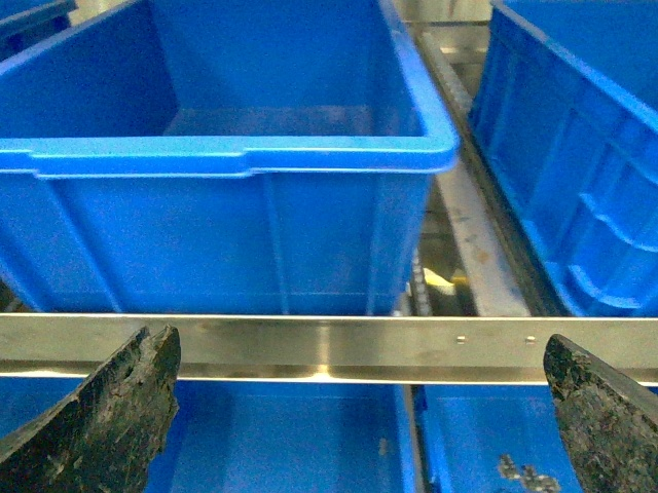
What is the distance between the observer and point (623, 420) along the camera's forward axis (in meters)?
0.074

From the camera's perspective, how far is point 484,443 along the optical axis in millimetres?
736

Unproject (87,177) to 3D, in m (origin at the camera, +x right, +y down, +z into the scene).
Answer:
(-0.135, -0.041, 0.227)

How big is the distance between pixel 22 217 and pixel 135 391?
0.254 m

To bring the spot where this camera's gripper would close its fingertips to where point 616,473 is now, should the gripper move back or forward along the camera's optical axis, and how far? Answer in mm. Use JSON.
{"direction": "back", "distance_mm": 24}

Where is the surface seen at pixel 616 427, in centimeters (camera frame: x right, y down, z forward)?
(5.4, 3.3, 7.6)

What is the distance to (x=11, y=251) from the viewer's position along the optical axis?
288mm

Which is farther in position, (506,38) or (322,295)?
(506,38)

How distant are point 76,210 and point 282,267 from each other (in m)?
0.136

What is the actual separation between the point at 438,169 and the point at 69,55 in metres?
0.388

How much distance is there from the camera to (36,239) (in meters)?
0.282

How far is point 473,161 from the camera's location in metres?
0.516

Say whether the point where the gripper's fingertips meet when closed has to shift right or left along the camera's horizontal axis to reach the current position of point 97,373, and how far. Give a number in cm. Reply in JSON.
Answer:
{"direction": "left", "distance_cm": 5.2}

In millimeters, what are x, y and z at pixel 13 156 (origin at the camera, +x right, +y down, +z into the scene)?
(-174, -52, 223)

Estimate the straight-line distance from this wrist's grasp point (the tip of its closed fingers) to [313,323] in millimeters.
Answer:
186

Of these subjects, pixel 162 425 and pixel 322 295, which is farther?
pixel 322 295

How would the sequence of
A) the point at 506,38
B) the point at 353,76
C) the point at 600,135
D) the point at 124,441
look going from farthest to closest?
1. the point at 353,76
2. the point at 506,38
3. the point at 600,135
4. the point at 124,441

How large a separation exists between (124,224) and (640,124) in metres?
0.335

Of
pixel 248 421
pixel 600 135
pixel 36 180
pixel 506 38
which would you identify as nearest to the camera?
pixel 36 180

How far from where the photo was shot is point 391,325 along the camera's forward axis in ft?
0.940

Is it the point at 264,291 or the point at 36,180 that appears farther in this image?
the point at 264,291

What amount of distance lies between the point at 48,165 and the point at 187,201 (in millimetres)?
75

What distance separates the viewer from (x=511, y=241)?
385mm

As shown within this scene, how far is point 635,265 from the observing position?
0.918 feet

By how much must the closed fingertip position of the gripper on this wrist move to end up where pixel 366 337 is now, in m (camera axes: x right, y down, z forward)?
(0.019, 0.040, 0.194)

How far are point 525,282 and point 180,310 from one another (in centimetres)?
28.7

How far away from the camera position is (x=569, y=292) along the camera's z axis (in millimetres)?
330
